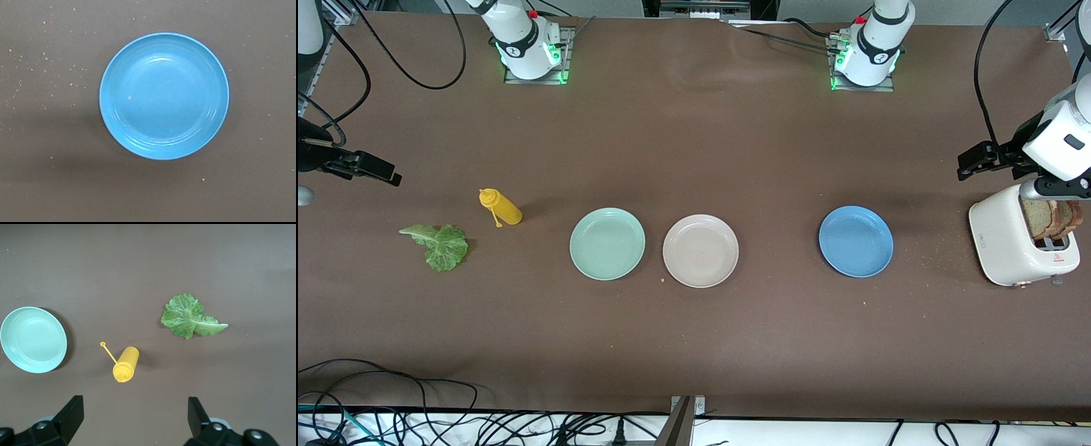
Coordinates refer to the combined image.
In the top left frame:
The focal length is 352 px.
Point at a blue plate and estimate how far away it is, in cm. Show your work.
Location: (164, 96)
Edges: (99, 96), (229, 96)
Apparent span = 229 − 99 = 130 px
True span ≈ 20.0 cm
Distance = focal length × true span / apparent span = 352 × 20.0 / 130 = 54.2 cm
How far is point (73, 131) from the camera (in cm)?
57.9
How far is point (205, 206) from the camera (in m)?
0.592
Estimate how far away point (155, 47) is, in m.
0.538
